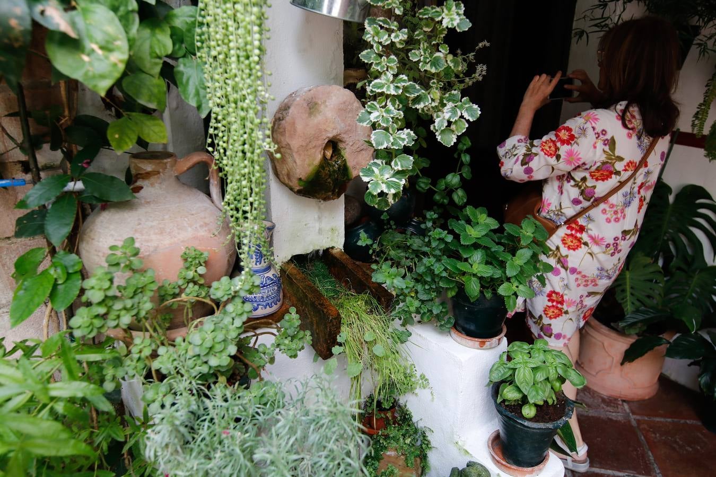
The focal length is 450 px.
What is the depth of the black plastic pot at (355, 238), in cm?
175.1
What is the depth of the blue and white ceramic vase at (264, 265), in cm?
138.8
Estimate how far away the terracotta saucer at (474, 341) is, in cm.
149.2
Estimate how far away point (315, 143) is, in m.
1.295
